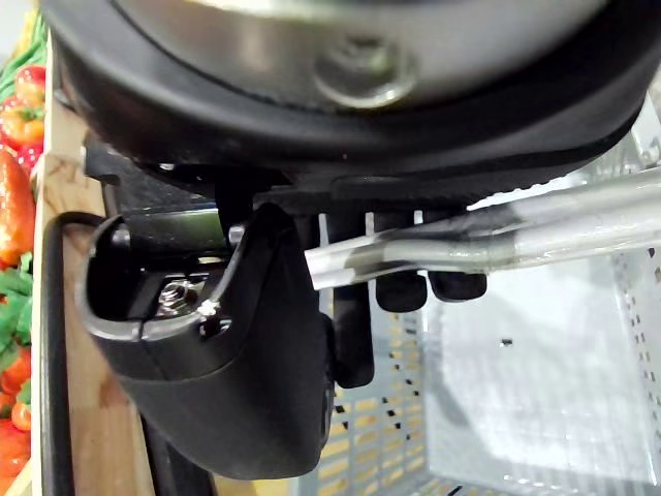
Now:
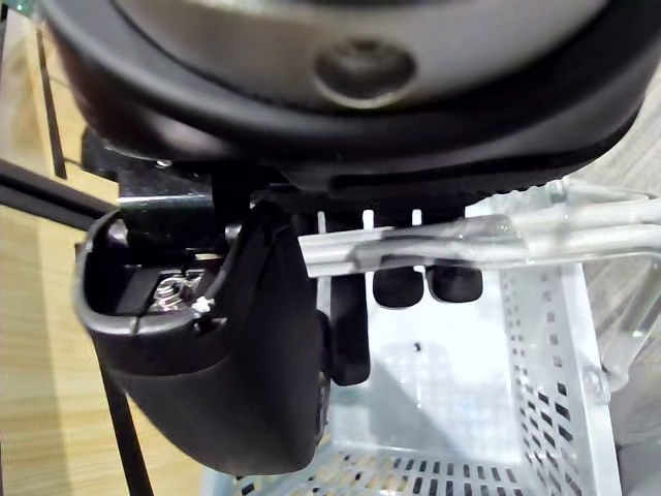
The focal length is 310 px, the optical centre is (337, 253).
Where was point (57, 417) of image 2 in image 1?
hidden
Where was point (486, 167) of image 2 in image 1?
on the gripper
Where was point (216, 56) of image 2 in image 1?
on the gripper
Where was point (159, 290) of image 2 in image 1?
on the gripper
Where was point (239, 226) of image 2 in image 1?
on the gripper
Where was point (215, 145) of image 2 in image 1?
on the gripper
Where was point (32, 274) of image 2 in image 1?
hidden
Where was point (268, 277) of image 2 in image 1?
on the gripper
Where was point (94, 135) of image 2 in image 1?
on the gripper
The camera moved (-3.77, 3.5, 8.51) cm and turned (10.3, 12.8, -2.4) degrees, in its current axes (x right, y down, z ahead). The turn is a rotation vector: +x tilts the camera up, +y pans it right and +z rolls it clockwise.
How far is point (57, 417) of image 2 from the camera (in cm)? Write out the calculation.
Same point in image 1: hidden, so can't triangulate
Depth by eye ~ 18.6 cm
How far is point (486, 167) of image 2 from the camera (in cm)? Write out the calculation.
Same point in image 1: it moves with the camera, so can't triangulate
Depth by eye ~ 6.2 cm
